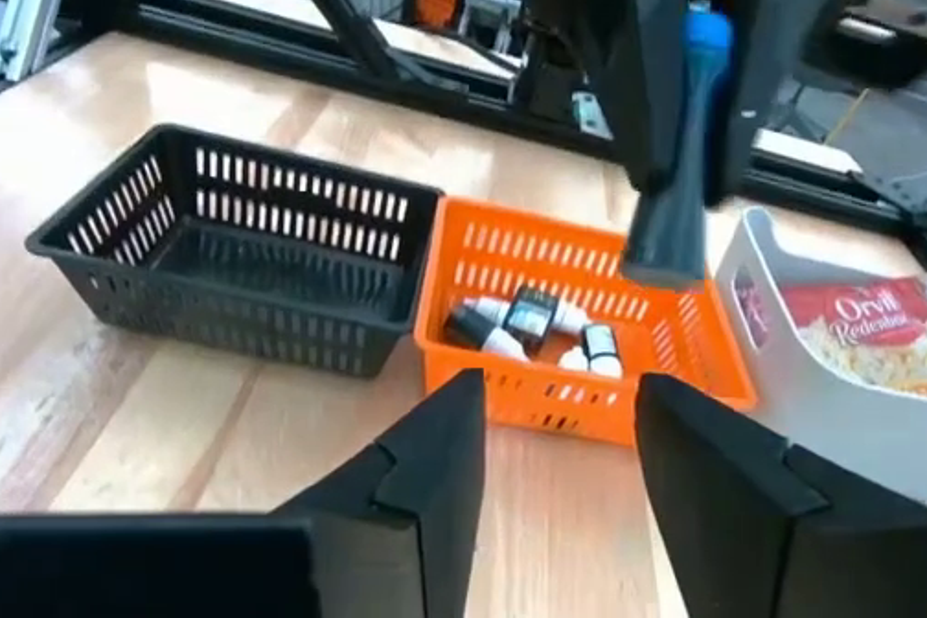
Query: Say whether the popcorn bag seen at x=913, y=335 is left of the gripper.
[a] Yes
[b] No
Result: b
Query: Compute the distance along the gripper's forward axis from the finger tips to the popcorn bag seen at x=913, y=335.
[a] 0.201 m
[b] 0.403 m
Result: a
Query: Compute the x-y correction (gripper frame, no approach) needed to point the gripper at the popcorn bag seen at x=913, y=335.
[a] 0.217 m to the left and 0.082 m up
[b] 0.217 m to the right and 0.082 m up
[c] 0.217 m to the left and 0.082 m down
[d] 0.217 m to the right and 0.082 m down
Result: d
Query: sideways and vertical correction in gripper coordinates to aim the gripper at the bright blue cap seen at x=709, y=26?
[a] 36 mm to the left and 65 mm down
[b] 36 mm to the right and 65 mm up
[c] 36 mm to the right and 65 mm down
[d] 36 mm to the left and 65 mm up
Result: b
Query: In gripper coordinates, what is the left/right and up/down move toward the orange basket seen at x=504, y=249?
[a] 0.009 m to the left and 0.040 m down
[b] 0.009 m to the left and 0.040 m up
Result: a
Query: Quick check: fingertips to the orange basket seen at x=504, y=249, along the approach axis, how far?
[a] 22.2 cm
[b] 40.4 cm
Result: a
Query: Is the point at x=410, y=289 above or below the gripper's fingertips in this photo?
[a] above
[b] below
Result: a
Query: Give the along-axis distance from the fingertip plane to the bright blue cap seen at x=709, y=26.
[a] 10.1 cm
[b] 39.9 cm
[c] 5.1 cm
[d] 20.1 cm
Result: c
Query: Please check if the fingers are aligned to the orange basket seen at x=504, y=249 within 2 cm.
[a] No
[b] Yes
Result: a
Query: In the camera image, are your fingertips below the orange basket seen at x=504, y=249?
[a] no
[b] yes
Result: b
